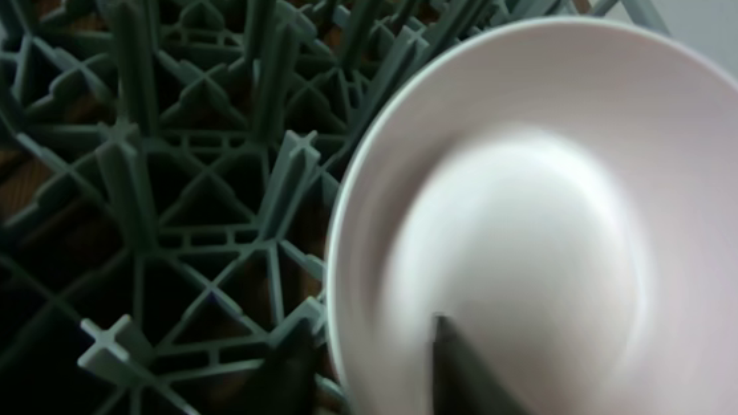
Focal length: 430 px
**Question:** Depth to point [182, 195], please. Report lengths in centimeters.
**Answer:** 19.1 cm

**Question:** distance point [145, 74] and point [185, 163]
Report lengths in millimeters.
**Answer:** 46 mm

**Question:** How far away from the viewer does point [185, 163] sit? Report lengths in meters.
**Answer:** 0.198 m

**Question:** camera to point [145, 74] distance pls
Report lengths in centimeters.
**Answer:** 16.5 cm

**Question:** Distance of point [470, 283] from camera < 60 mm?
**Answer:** no

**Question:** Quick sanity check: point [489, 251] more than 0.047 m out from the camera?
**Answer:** yes

